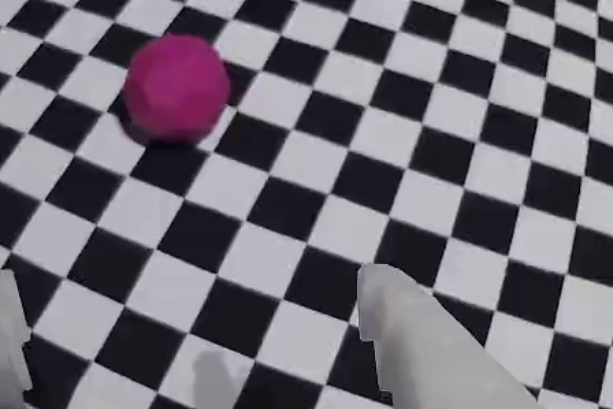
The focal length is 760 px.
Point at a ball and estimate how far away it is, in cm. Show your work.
Location: (177, 84)
Edges: (173, 141), (178, 34)
Apparent span = sqrt((178 - 173)^2 + (141 - 34)^2) = 107 px
True span ≈ 3.3 cm
Depth = focal length * true span / apparent span = 760 * 3.3 / 107 = 23.4 cm
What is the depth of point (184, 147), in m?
0.244
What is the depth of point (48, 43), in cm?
26.8
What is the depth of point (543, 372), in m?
0.202
